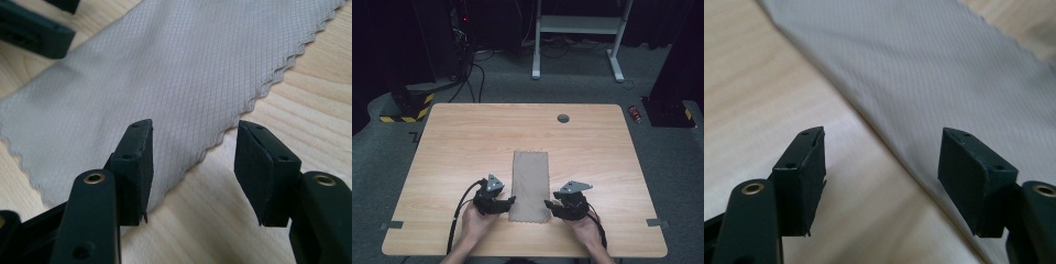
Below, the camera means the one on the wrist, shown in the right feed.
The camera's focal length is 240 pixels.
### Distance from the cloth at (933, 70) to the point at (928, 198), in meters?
0.079

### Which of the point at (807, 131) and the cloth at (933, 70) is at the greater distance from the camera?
cloth at (933, 70)

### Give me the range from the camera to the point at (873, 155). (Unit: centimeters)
12.1

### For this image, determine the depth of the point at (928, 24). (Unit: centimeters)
17.1

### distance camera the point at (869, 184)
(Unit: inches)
4.5

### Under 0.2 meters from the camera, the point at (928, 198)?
Yes.

